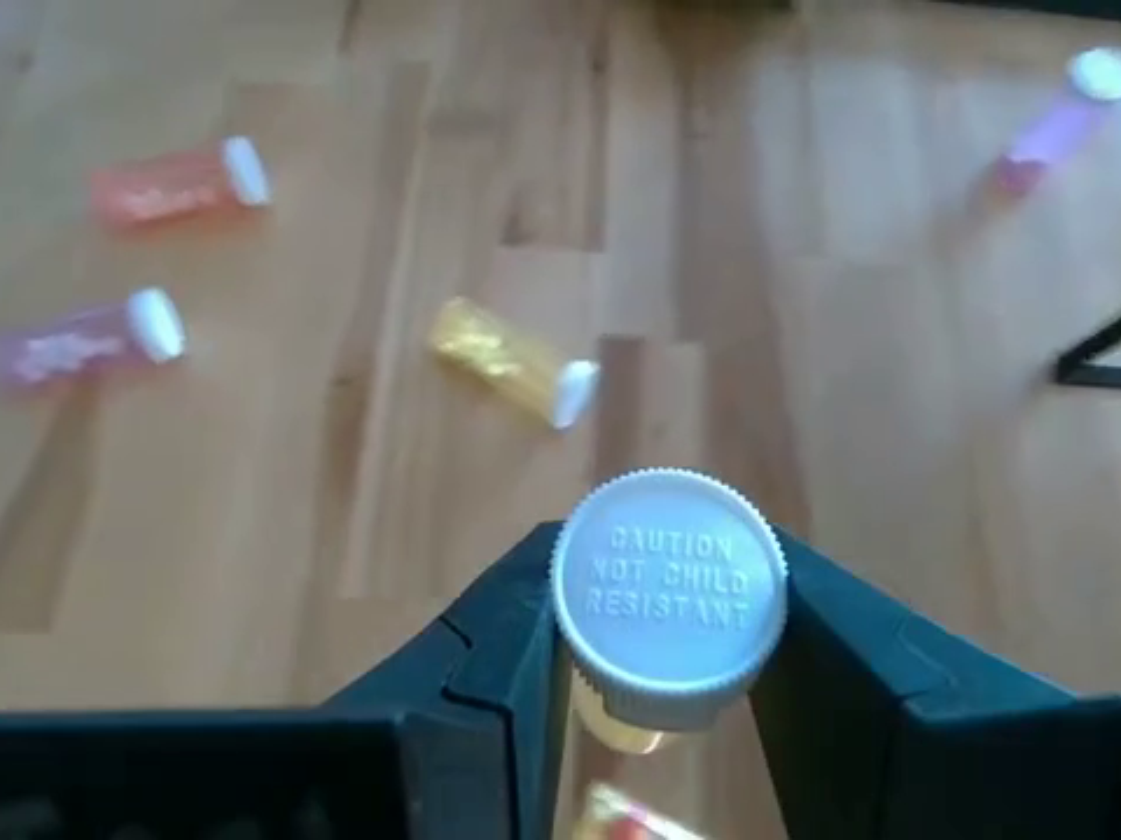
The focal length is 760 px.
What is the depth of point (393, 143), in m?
0.338
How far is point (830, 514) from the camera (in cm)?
29.3
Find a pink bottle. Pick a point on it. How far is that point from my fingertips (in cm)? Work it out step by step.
Where the fingertips would meet: at (661, 549), depth ≈ 10.9 cm
Pink bottle: at (122, 334), depth ≈ 28.7 cm
Forward = object depth - fingertip depth = 28.7 - 10.9 = 17.8 cm
Right of the fingertips ≈ -18.8 cm
Down from the fingertips ≈ -5.1 cm
Total distance = √(forward² + right² + down²) = √(17.8² + (-18.8)² + (-5.1)²) = 26.4 cm
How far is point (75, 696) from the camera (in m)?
0.246
